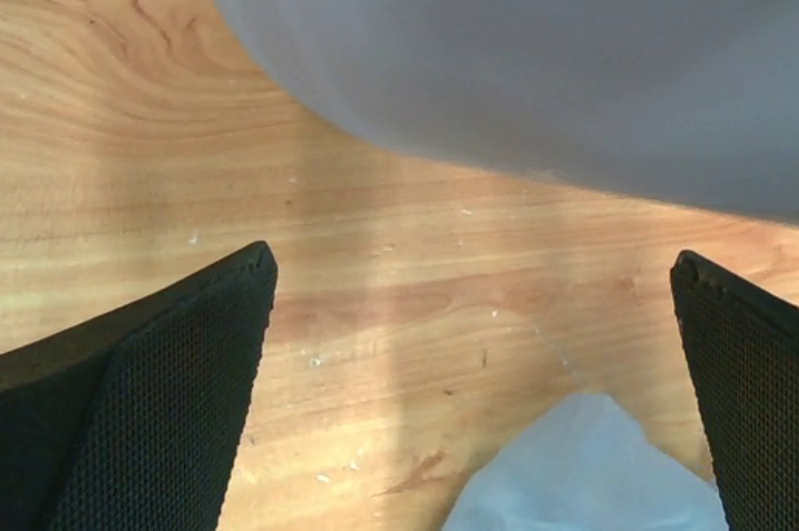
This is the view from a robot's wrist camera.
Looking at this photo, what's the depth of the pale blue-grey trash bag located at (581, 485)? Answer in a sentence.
The distance between the lens and the pale blue-grey trash bag is 27.3 centimetres.
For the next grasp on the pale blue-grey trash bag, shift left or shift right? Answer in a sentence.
To bring the tool in line with the pale blue-grey trash bag, nudge it right.
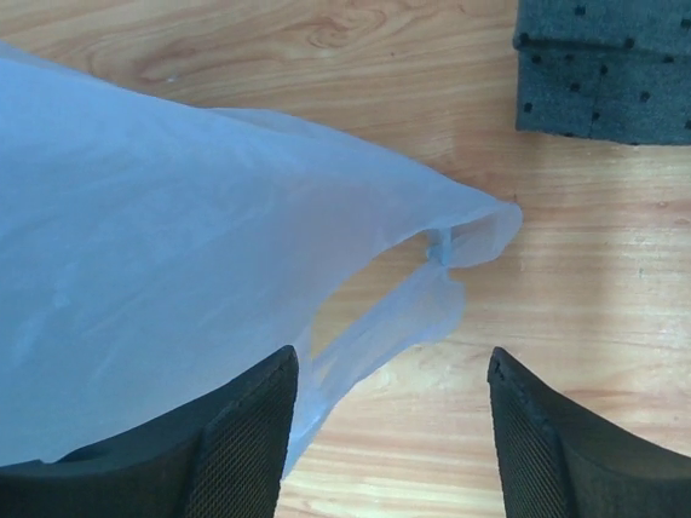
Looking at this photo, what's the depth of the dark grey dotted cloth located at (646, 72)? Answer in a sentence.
The distance between the lens and the dark grey dotted cloth is 21.9 centimetres.
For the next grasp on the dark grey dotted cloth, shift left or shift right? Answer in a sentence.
To bring the tool in line with the dark grey dotted cloth, nudge it right.
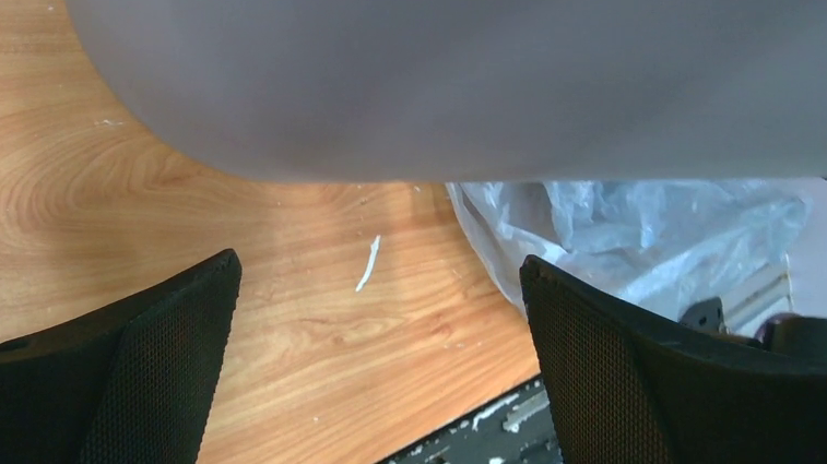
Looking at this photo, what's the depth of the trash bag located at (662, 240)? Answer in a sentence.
The distance between the lens and the trash bag is 25.4 centimetres.
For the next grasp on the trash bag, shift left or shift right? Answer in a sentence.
To bring the tool in line with the trash bag, nudge it right.
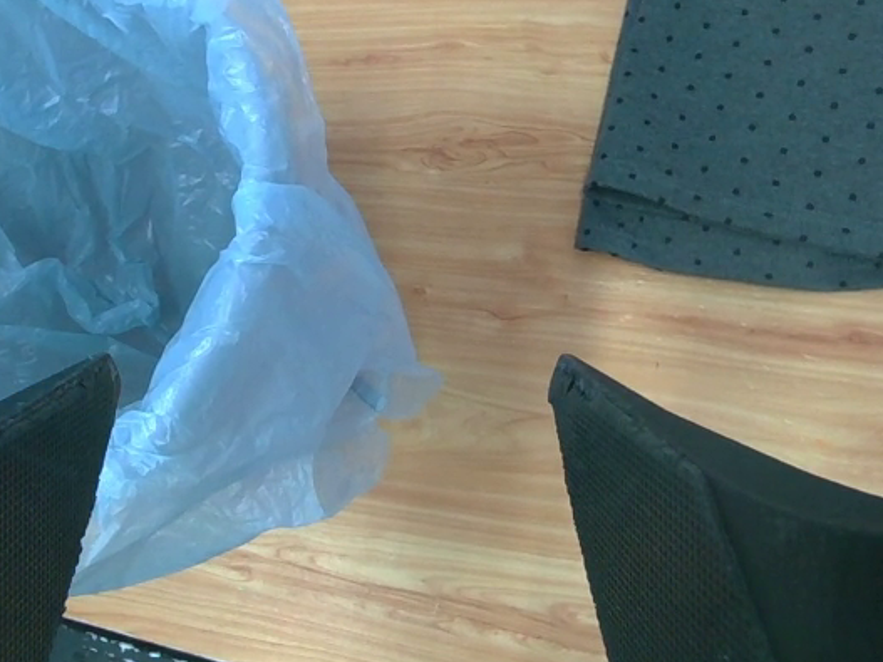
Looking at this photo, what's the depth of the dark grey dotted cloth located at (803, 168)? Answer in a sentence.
The distance between the lens and the dark grey dotted cloth located at (803, 168) is 42.6 centimetres.
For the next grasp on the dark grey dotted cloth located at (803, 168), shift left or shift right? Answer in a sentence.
To bring the tool in line with the dark grey dotted cloth located at (803, 168), nudge it right.
